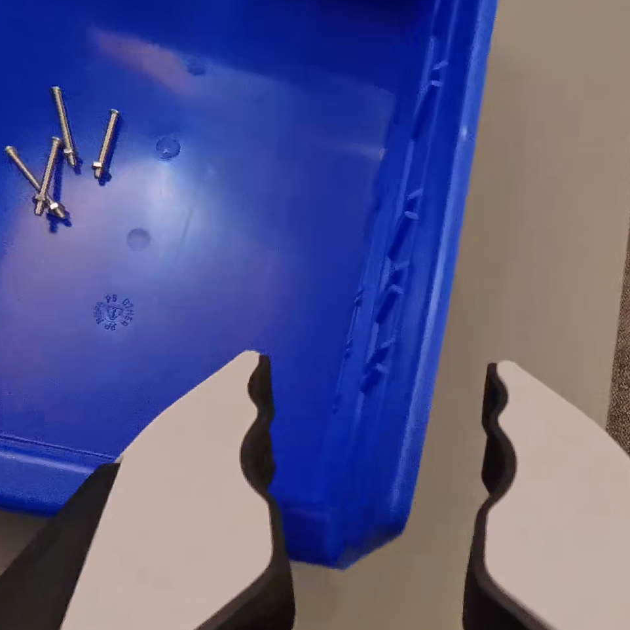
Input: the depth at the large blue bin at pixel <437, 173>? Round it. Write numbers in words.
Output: Fourteen centimetres
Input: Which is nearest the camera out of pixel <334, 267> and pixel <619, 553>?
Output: Pixel <619, 553>
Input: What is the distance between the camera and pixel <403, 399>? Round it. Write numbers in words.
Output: Twelve centimetres
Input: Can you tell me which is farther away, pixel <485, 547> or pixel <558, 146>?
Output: Pixel <558, 146>
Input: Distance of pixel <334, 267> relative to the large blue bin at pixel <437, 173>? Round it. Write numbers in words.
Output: Nine centimetres
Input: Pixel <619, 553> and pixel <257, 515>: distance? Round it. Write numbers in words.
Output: Five centimetres
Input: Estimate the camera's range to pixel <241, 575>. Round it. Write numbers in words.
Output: Seven centimetres
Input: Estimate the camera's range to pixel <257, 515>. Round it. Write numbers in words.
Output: Eight centimetres
